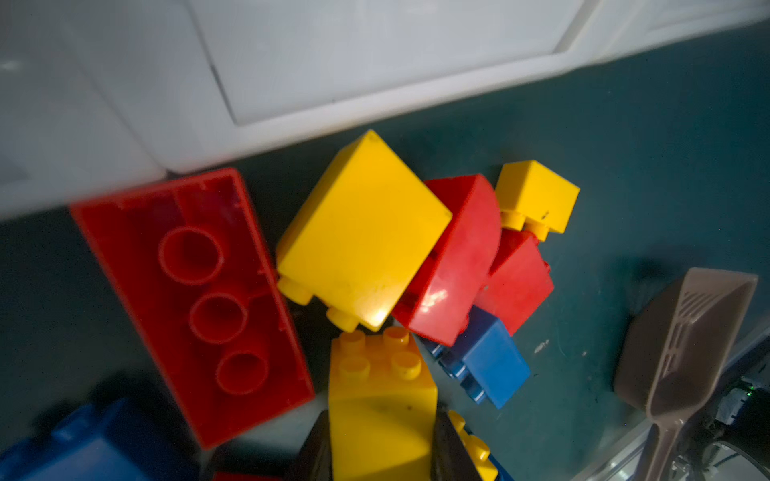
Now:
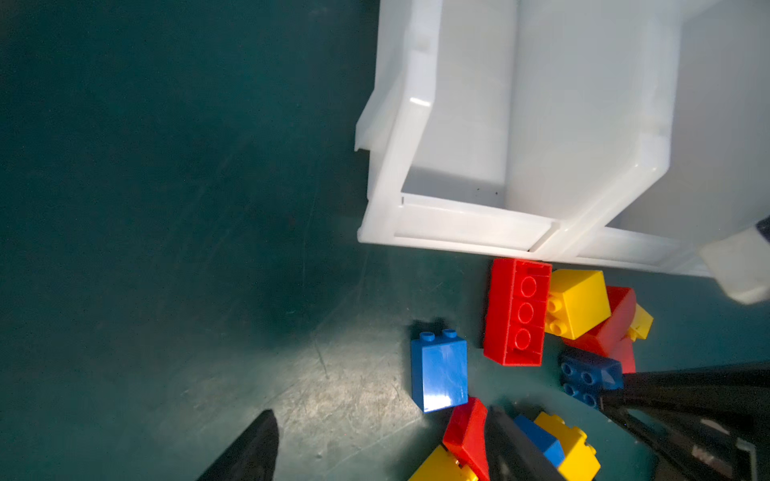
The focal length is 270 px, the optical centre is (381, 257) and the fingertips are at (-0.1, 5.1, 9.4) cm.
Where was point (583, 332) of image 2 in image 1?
[390, 309]
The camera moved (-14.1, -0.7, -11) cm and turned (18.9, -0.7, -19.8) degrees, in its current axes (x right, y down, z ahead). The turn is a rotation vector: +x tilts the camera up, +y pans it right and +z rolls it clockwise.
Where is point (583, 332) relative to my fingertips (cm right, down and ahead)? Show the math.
Same point in image 1: (390, 309)
Lens distortion: small
Without the rotation = (390, 309) rotated by (-18.9, 0.7, 19.8) degrees = (357, 410)
Shift in x = 357 - 583 = -226 px
Pixels from centre = 357 - 381 = -24 px
Depth = (focal length * move right - pixels from centre * move ahead) / shift = (270 * (-14.1) - (-24) * (-11)) / (-226) = (-3807 - 264) / (-226) = -4071 / (-226) = 18.0 cm
Right of the camera: about 13.6 cm
Down from the camera: about 4.7 cm
Offset = (right, down, depth) - fingertips = (13.6, 4.7, 18.0) - (-0.1, 5.1, 9.4) = (13.7, -0.4, 8.6) cm
Would the fingertips close on that exact spot? no
